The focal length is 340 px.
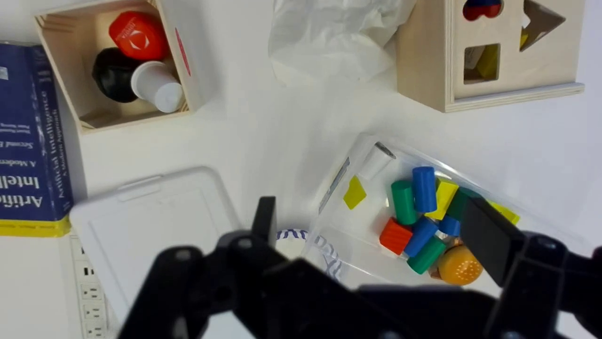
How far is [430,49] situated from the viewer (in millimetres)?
348

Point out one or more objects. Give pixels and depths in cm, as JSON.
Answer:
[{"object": "orange-red block", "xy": [395, 236], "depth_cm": 51.2}, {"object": "crumpled white bag", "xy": [339, 42], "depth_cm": 38.8}, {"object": "wooden box", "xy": [68, 68], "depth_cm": 38.8}, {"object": "container", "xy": [351, 243], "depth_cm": 54.1}]

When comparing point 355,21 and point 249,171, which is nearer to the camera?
point 355,21

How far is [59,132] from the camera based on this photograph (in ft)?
1.47

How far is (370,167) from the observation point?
462 mm

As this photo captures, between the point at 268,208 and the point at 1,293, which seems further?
the point at 1,293

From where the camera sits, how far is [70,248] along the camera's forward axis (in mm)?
496

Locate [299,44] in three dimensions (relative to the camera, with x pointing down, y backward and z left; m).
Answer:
(-0.149, -0.409, 0.005)

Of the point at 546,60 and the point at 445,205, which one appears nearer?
the point at 546,60

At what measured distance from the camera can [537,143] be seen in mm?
503

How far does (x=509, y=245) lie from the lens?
0.410 ft

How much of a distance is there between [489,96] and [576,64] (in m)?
0.09

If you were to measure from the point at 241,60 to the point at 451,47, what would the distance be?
0.25 m

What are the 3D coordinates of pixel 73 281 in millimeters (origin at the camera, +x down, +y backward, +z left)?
(164, -513, 341)

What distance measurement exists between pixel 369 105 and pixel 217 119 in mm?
208

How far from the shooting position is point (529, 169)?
1.693 ft

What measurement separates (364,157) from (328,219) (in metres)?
0.12

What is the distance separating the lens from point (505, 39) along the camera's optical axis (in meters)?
0.33
